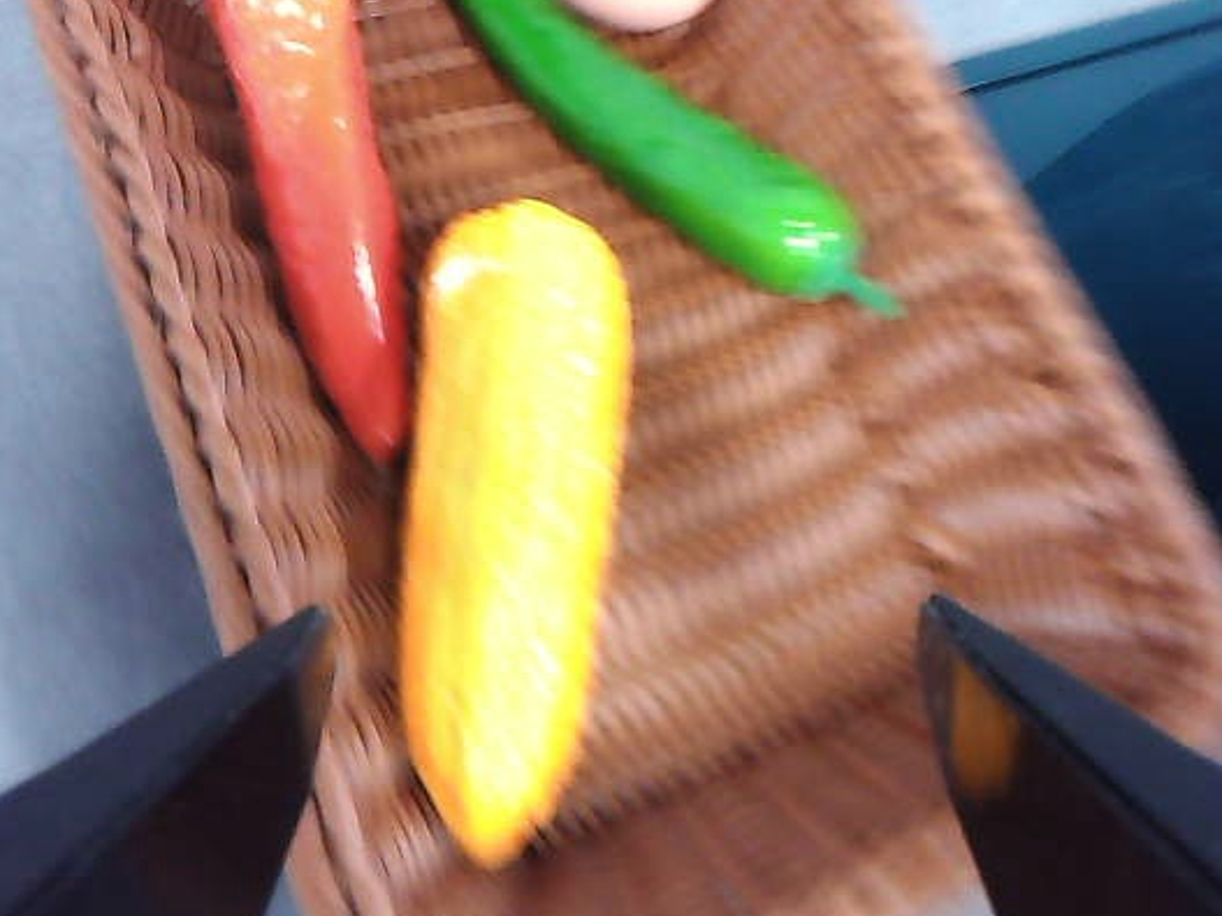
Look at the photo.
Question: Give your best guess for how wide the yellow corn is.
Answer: 44 millimeters

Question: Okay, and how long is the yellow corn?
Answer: 142 millimeters

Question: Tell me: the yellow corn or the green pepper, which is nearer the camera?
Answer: the yellow corn

